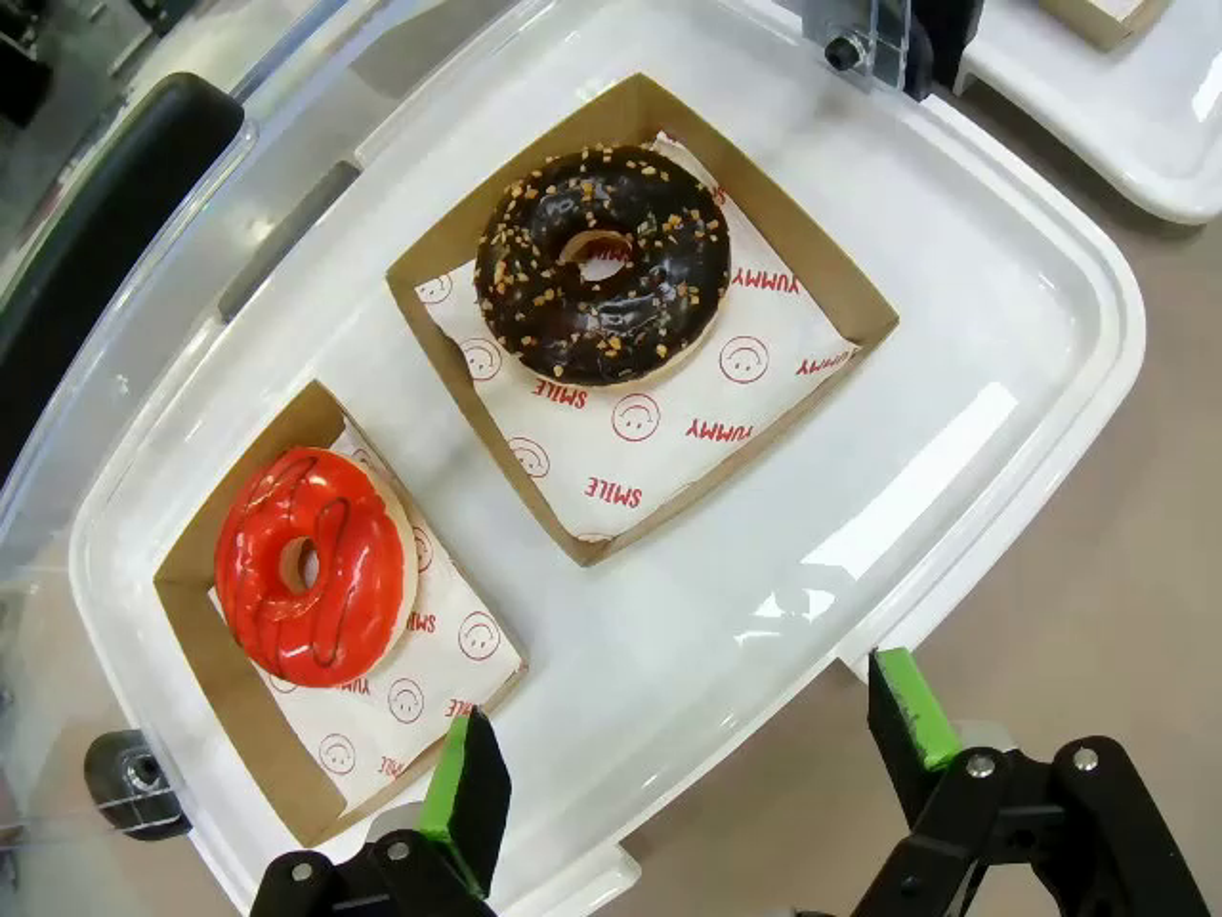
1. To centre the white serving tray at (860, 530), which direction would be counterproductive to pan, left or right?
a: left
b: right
a
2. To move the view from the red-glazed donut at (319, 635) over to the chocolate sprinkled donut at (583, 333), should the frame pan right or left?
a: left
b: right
b
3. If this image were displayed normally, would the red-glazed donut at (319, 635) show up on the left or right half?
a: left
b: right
a
